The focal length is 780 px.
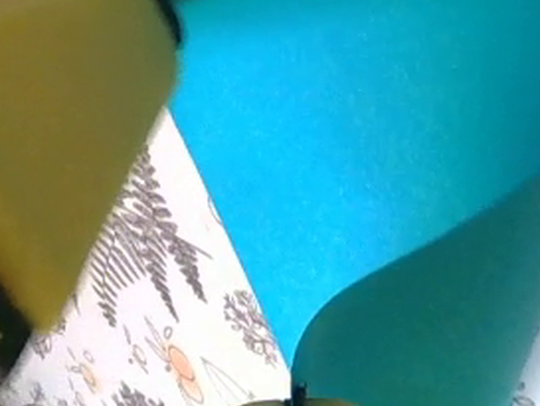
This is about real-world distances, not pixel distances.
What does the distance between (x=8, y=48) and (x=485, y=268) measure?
2.42 inches

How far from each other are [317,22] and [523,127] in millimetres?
31

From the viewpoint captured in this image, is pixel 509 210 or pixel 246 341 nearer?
pixel 509 210

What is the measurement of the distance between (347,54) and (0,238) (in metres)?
0.050

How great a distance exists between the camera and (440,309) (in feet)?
0.336

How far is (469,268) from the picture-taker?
3.86 inches

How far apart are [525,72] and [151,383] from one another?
17.2cm

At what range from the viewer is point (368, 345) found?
110 mm

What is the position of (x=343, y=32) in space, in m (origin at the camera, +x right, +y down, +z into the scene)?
(0.010, -0.022, 0.099)

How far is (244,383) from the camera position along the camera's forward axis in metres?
0.183

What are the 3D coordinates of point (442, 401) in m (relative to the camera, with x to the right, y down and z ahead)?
(0.024, 0.028, 0.110)

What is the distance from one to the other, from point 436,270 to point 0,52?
2.36 inches

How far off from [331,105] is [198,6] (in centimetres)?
2.8

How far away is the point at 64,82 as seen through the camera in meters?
0.077

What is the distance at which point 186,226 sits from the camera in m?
0.169

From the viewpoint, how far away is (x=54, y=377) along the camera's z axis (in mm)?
312

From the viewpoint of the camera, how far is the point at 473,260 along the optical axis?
0.319 ft

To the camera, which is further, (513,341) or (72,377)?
(72,377)

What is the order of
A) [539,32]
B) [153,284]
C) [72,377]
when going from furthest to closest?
[72,377] > [153,284] > [539,32]

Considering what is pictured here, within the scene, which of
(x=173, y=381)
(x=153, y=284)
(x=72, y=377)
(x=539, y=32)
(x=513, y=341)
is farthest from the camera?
(x=72, y=377)

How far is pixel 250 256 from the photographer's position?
13.6 centimetres

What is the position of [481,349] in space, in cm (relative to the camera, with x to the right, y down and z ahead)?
(2.8, 1.9, 10.4)

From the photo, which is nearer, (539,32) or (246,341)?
(539,32)
